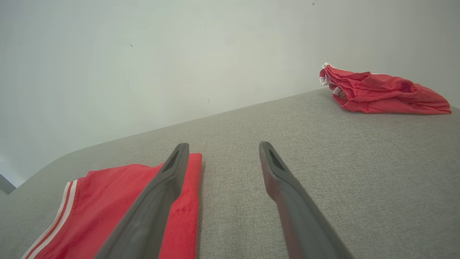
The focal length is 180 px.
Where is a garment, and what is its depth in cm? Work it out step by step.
Location: (368, 92)
Endpoints: (381, 112), (388, 75)
Size in pixels = sqrt((388 - 381)^2 + (112 - 75)^2) = 38 px
Real size ≈ 5.9 cm
Depth = focal length * real size / size in pixels = 180 * 5.9 / 38 = 27.9 cm
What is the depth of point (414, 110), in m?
0.266
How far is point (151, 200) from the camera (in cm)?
6.8
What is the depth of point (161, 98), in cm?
65.8
